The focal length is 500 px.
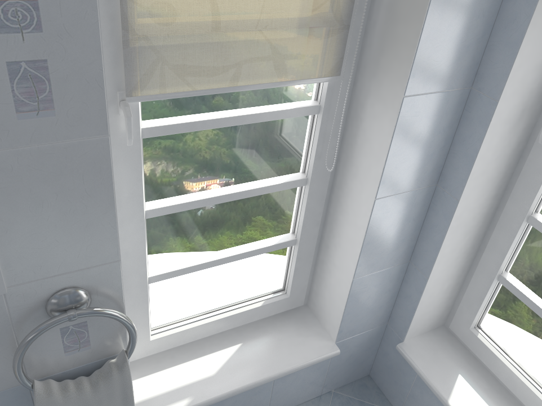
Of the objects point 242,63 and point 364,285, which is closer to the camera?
point 242,63

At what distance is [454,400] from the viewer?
5.73 ft

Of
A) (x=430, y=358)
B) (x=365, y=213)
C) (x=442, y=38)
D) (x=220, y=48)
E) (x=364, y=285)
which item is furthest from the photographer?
(x=430, y=358)

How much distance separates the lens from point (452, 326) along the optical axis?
1.96 m

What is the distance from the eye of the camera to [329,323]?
190cm

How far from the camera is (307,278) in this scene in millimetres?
1900

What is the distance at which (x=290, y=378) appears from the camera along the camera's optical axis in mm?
1881

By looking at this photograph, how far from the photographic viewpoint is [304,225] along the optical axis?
1.72 meters

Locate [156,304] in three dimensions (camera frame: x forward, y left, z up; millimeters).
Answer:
(1617, 371, -328)

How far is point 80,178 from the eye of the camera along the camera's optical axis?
3.32ft

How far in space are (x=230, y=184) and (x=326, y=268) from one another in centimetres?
57

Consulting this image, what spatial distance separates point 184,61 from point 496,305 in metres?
1.35

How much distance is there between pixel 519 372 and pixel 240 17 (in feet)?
4.89

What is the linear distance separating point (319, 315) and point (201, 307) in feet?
1.62

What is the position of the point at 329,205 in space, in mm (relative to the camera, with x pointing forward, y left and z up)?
(1738, -203, -8)

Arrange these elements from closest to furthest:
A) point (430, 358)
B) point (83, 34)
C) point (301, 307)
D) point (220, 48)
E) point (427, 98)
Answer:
point (83, 34)
point (220, 48)
point (427, 98)
point (430, 358)
point (301, 307)

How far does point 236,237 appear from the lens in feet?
5.30

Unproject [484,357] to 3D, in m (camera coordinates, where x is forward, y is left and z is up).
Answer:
(1.84, -0.78, -0.57)

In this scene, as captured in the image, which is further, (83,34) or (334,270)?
(334,270)

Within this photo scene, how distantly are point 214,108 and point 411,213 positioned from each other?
0.75 meters

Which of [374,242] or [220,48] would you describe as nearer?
[220,48]

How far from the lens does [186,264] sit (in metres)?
1.58

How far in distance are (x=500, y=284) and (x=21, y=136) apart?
1549 millimetres
